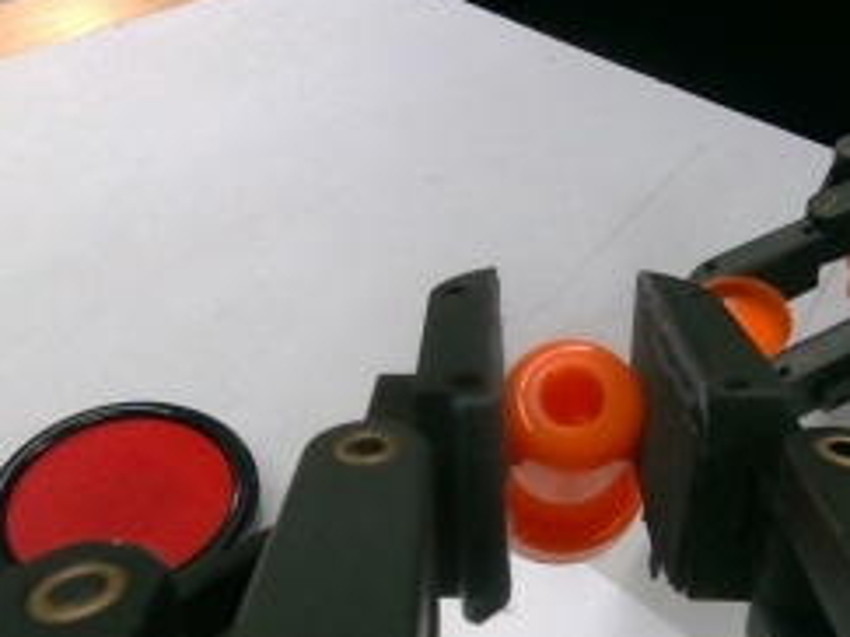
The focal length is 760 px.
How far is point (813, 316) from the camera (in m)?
0.329
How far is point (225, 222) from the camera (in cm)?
30.6
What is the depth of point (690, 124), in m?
0.437
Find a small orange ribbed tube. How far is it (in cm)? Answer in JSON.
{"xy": [571, 390], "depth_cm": 10.2}
